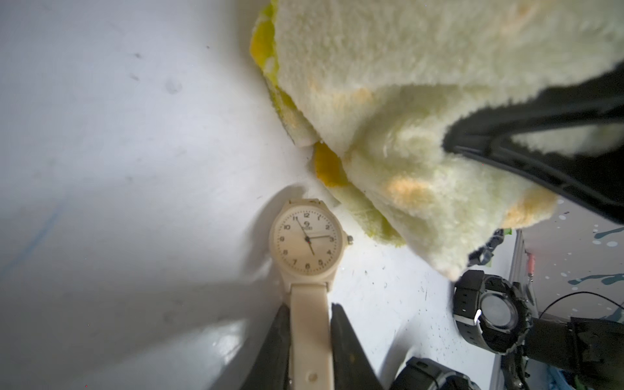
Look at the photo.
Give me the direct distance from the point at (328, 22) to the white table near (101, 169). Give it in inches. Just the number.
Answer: 3.0
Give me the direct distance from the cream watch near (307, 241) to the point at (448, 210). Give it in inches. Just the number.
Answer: 2.0
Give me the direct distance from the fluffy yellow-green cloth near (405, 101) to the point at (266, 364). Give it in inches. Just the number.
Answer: 3.3
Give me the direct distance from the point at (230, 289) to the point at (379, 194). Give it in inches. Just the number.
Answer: 2.7
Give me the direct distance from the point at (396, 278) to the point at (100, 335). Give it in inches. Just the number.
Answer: 6.4
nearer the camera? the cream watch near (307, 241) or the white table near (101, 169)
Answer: white table
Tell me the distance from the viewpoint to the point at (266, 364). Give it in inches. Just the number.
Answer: 2.5
